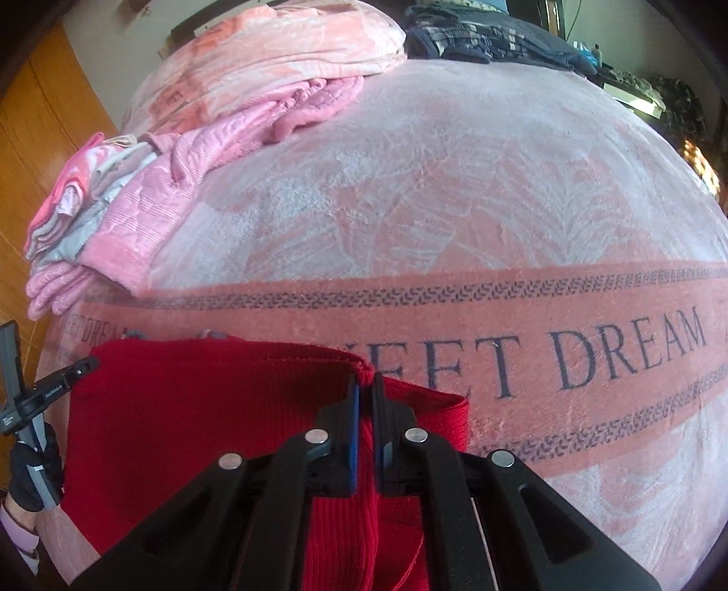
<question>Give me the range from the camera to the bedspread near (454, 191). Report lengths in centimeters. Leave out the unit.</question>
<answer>24.1</answer>
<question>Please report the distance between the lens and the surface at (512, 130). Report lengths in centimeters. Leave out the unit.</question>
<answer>28.6</answer>
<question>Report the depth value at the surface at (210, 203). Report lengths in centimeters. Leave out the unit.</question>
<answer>32.4</answer>
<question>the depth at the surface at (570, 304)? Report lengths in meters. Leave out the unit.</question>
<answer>0.163</answer>
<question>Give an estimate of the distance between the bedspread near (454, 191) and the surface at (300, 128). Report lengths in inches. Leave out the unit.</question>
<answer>12.0</answer>
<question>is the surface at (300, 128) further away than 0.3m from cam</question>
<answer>Yes.</answer>
